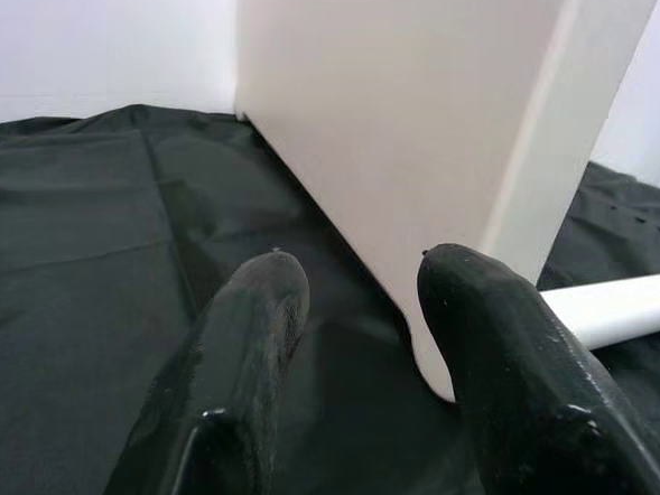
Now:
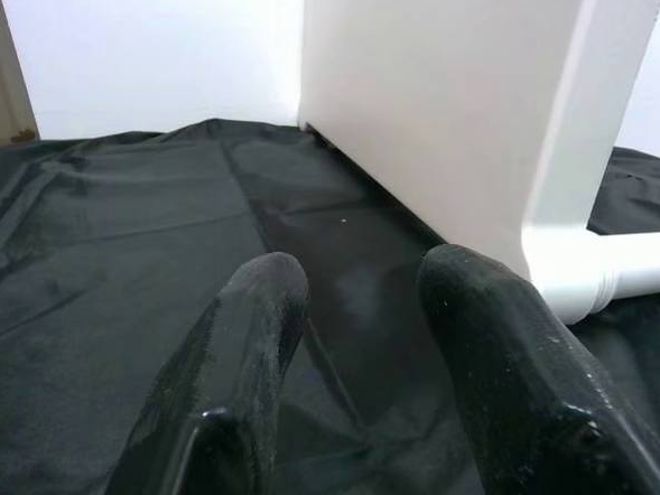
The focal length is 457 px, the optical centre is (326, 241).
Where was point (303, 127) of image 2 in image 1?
[239, 115]
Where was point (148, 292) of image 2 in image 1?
[41, 359]
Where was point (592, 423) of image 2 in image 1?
on the gripper
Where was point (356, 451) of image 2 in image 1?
out of view
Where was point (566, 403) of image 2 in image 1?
on the gripper
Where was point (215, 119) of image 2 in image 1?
[140, 105]
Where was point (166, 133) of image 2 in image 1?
[80, 120]
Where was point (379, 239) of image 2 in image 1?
[314, 277]
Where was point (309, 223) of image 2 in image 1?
[238, 254]
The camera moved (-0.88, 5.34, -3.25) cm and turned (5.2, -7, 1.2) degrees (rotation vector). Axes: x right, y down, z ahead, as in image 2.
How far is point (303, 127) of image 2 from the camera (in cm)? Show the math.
Same point in image 1: (239, 115)
Lens distortion: small
Without the rotation = (239, 115) rotated by (-5.2, 7, -1.2) degrees = (295, 161)
Parallax in y = 161 - 127 = 34 px
Pixels from centre = 161 - 241 = -80 px
Depth = (focal length * move down - pixels from centre * move ahead) / parallax = (457 * 5.34 - (-80) * (-3.25)) / 34 = (2440.38 - 260) / 34 = 2180.38 / 34 = 64.1 cm
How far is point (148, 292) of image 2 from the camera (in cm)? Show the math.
Same point in image 1: (41, 359)
Lens distortion: small
Without the rotation = (41, 359) rotated by (-5.2, 7, -1.2) degrees = (110, 400)
Parallax in y = 400 - 292 = 108 px
Pixels from centre = 400 - 241 = 159 px
Depth = (focal length * move down - pixels from centre * move ahead) / parallax = (457 * 5.34 - 159 * (-3.25)) / 108 = (2440.38 - (-516.75)) / 108 = 2957.13 / 108 = 27.4 cm
